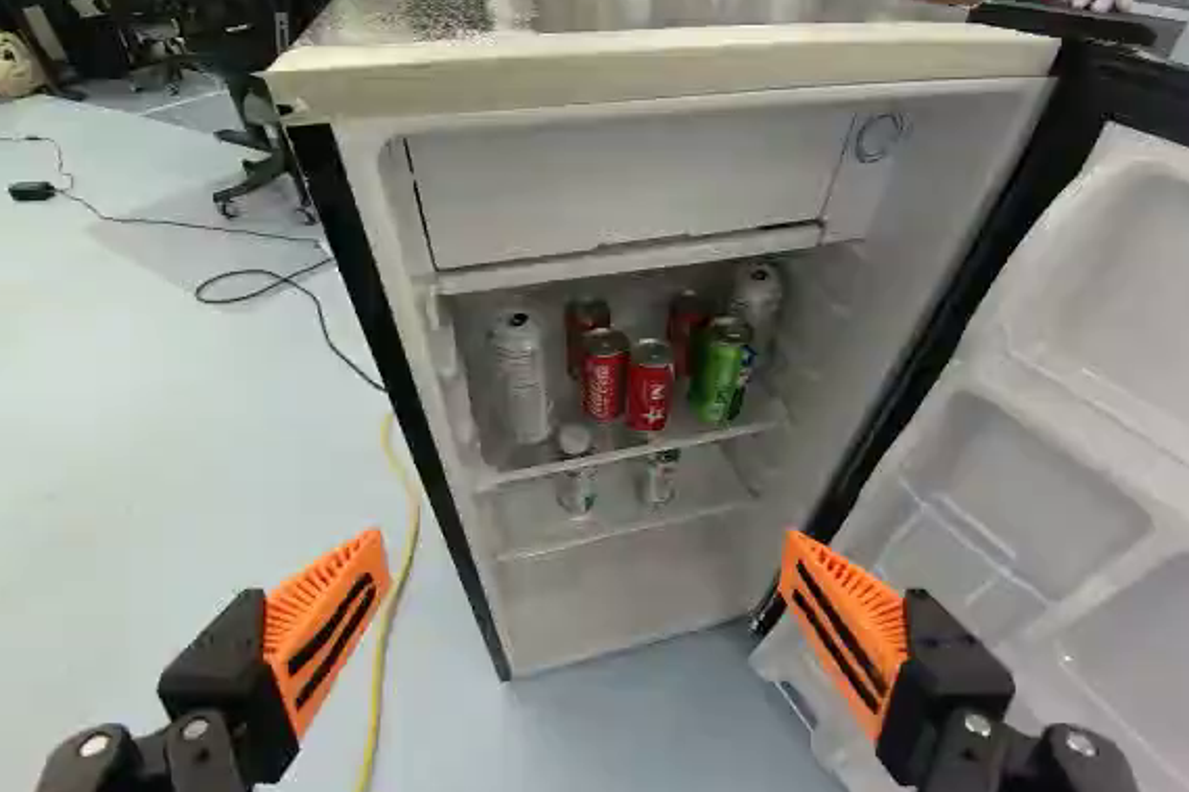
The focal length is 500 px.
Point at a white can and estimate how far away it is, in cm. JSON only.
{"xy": [515, 335], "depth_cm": 49.5}
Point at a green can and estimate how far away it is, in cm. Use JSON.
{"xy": [724, 356], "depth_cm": 54.7}
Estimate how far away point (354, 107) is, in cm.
22.7
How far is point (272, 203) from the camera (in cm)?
210.2
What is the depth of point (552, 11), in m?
0.317
